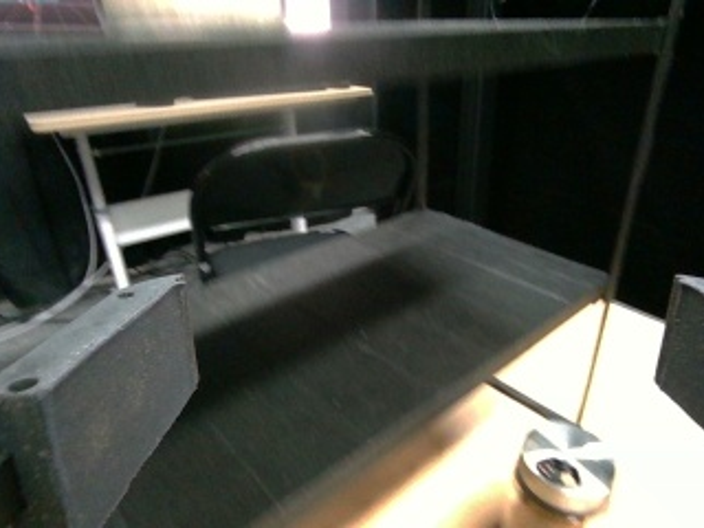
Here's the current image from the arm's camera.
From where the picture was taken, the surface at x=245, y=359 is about 0.26 m away.
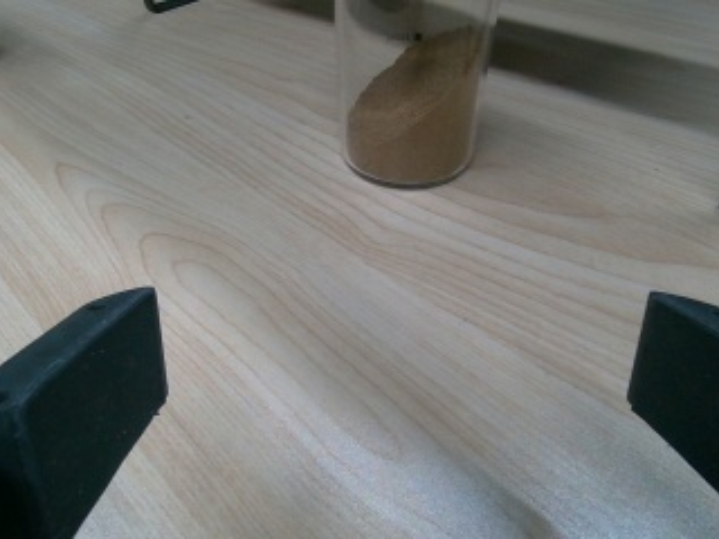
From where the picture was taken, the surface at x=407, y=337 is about 0.13 m away.
